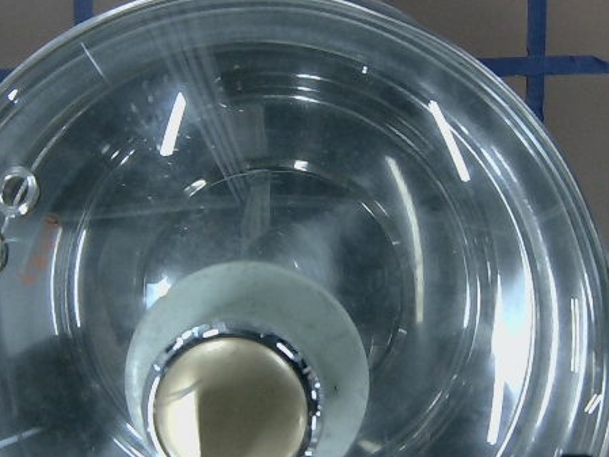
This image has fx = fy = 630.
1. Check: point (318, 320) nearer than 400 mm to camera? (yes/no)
Yes
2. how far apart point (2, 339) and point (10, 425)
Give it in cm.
It comes to 3.1 cm.
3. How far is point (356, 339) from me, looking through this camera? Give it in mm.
Point (356, 339) sits about 179 mm away.
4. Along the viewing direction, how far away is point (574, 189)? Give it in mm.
I'd estimate 201 mm.
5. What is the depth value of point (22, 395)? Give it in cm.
Around 23.8 cm.
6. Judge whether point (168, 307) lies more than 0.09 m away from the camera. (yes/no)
Yes
